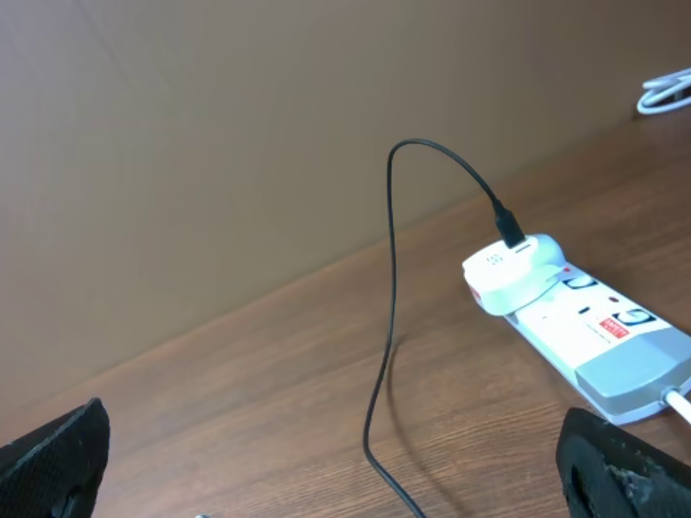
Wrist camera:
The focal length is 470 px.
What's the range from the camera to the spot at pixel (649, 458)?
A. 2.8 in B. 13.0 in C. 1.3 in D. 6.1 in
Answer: A
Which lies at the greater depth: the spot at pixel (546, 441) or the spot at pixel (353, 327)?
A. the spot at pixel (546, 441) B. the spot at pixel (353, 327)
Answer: B
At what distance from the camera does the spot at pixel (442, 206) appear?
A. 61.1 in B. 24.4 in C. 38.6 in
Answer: B
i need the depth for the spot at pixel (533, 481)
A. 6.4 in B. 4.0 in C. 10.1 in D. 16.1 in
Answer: C
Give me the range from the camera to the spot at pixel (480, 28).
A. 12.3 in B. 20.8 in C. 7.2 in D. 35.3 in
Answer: B
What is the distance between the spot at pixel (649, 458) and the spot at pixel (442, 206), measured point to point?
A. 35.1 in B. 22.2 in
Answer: B
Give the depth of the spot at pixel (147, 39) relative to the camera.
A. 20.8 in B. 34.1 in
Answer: A
